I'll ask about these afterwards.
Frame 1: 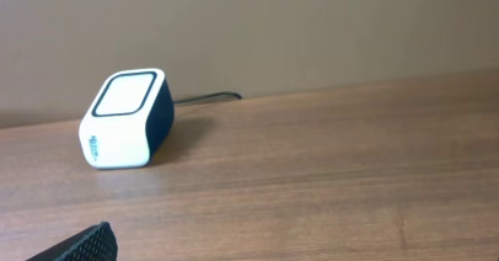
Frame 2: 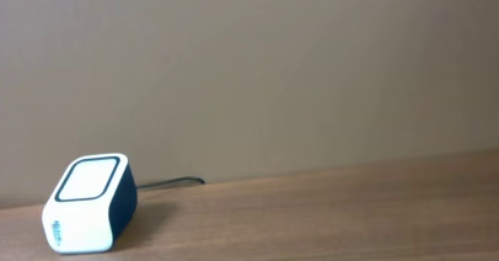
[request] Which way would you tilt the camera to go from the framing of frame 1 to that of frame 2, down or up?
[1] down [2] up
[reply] [2] up
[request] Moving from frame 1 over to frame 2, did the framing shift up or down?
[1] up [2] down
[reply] [1] up
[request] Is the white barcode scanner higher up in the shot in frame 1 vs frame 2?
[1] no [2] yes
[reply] [2] yes
